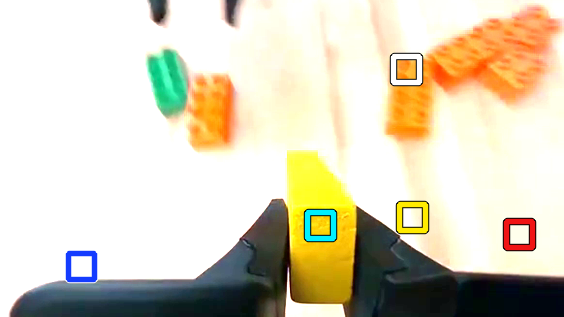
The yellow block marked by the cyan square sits 75 millimetres from the camera.
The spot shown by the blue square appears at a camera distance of 246 millimetres.
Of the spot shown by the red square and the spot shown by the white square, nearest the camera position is the spot shown by the red square.
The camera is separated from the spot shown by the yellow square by 230 millimetres.
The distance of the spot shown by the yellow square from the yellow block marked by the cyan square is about 179 millimetres.
